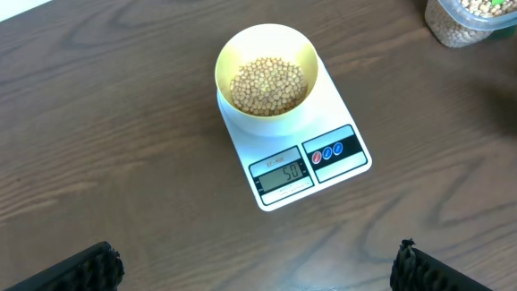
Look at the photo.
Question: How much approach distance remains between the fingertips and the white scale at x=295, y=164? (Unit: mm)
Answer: Estimated 254 mm.

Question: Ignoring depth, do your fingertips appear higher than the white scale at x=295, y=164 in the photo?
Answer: No.

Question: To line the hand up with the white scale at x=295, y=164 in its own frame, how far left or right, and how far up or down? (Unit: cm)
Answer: The gripper should go 4.6 cm to the right and 9.1 cm down.

